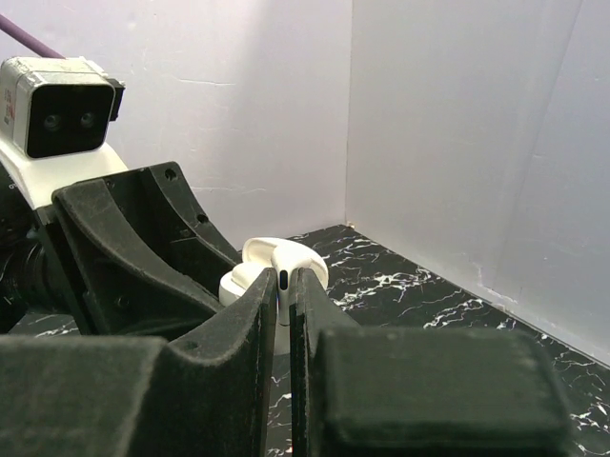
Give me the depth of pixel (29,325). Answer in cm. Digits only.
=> 54.8
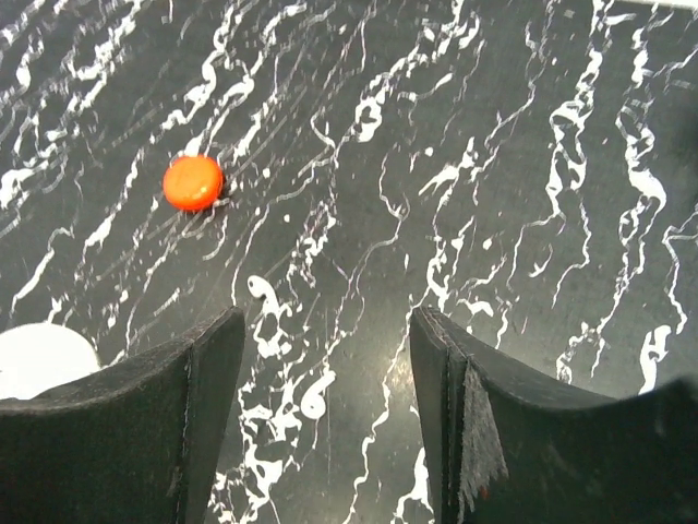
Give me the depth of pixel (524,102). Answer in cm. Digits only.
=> 34.6
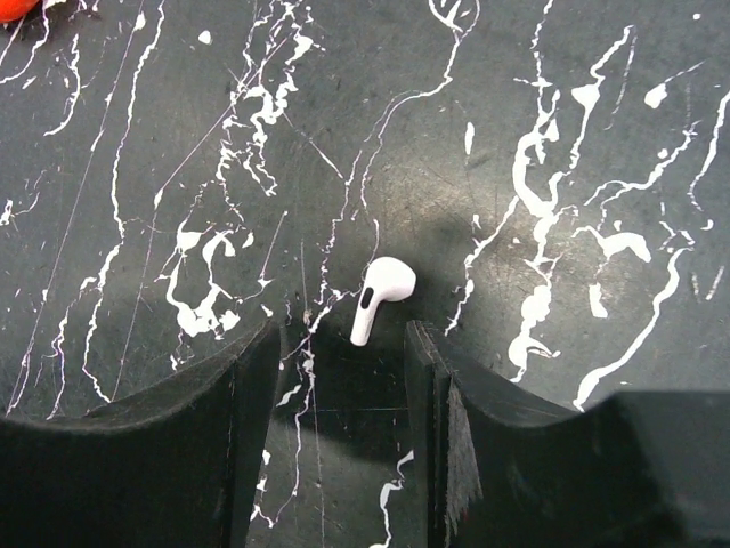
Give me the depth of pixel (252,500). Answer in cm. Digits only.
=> 11.3
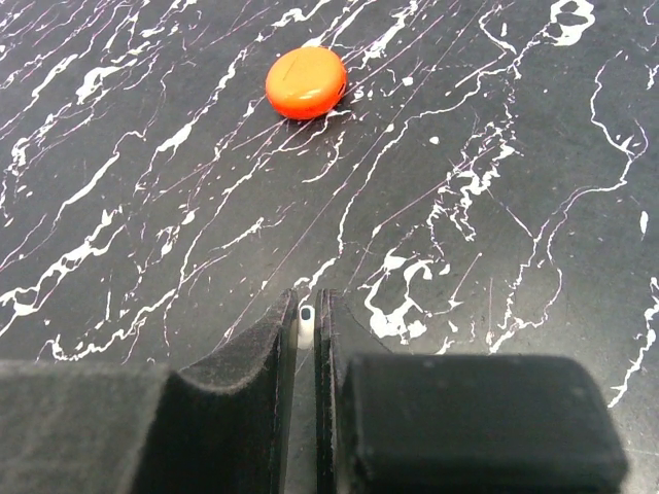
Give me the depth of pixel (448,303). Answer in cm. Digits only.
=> 17.9
